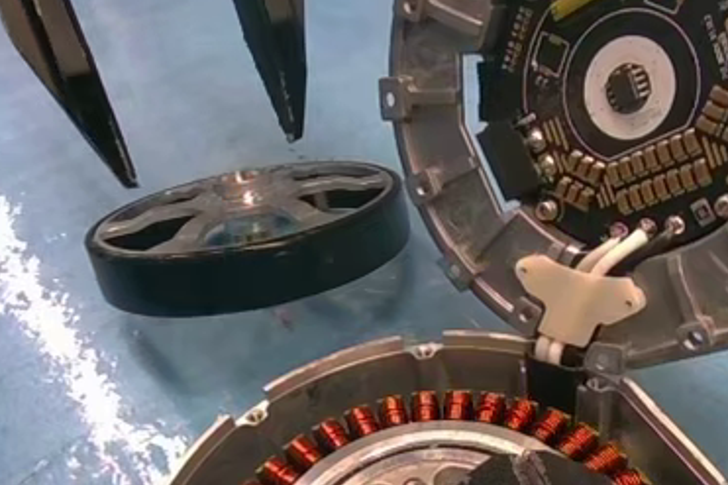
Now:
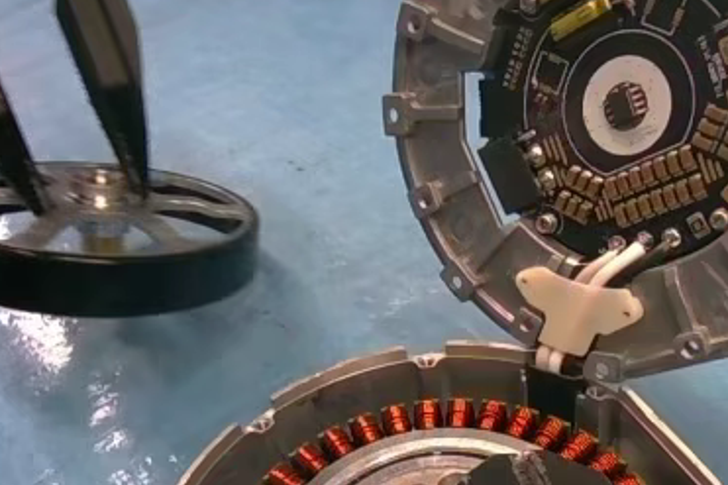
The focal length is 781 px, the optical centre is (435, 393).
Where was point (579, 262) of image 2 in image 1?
[580, 250]
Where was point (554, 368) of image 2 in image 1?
[554, 359]
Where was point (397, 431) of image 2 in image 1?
[393, 423]
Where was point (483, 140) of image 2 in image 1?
[482, 124]
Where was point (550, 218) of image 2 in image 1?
[550, 205]
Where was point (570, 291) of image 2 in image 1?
[570, 280]
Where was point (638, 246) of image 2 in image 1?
[641, 233]
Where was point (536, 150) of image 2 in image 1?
[536, 134]
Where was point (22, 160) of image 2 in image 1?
moved
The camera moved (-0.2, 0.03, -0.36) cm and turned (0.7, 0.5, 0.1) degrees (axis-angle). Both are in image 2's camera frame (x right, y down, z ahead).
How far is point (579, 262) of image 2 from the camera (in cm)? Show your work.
Same point in image 1: (580, 250)
Lens distortion: small
With the camera's turn undone = (580, 250) rotated by (-0.7, -0.5, -0.1) degrees = (572, 260)
Parallax in x = 572 - 579 = -7 px, too small to triangulate
Depth by eye: about 14.8 cm
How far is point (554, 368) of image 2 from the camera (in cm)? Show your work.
Same point in image 1: (554, 359)
Lens distortion: small
With the camera's turn undone = (554, 359) rotated by (-0.7, -0.5, -0.1) degrees = (547, 368)
Parallax in x = 547 - 554 = -7 px, too small to triangulate
Depth by eye: about 15.1 cm
